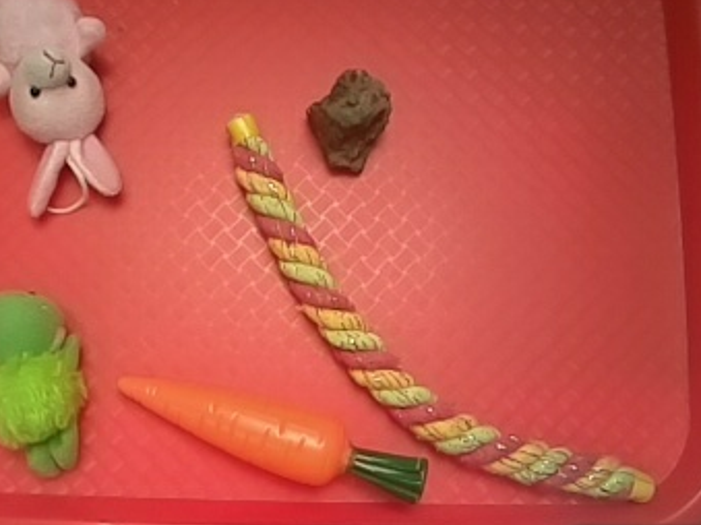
1. From the camera, how far is the orange tray seen at (654, 151)?
The depth is 13.1 inches.
2. Depth to the point at (681, 137), please.
It's about 13.1 inches away.
3. What's the camera's distance to the rock?
Roughly 11.8 inches.
4. Point to the green plush.
(25, 383)
5. distance camera the pink plush
Roughly 11.1 inches from the viewpoint.
